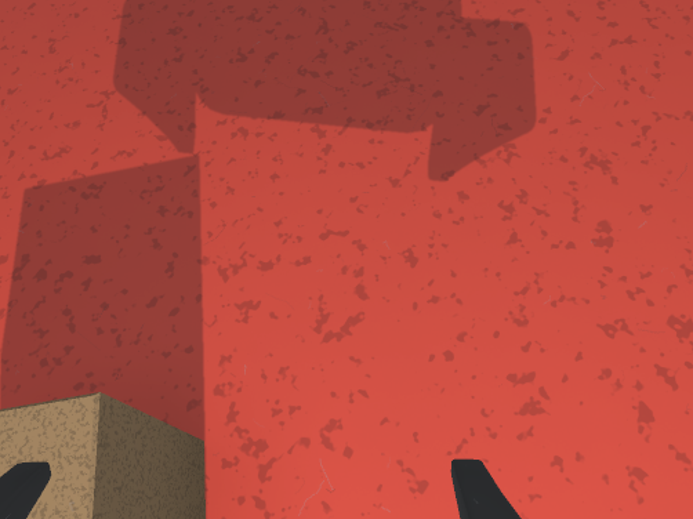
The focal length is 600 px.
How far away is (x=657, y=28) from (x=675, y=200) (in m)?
0.079

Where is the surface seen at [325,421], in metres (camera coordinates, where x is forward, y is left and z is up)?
(0.185, 0.007, -0.050)

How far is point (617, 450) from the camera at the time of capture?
0.169 metres

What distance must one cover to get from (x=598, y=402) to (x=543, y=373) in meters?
0.017

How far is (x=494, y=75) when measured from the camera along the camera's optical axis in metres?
0.235

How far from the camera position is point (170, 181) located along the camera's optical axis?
23.5cm

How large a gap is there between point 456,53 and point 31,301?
0.190 meters

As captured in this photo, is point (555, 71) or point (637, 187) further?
point (555, 71)

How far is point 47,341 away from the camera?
8.33 inches

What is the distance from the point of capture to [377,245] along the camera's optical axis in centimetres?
20.9

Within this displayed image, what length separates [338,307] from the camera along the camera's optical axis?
0.201 metres

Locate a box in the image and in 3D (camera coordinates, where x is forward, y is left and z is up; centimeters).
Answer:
[93, 498], at (12.1, 5.1, -4.8)

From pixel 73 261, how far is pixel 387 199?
11.9cm

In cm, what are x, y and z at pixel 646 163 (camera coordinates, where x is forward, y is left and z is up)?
(20.7, -10.5, 3.4)

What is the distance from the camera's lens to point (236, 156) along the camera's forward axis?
23.6 cm

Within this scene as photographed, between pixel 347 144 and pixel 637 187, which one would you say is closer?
pixel 637 187

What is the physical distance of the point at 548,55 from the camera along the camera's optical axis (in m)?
0.235
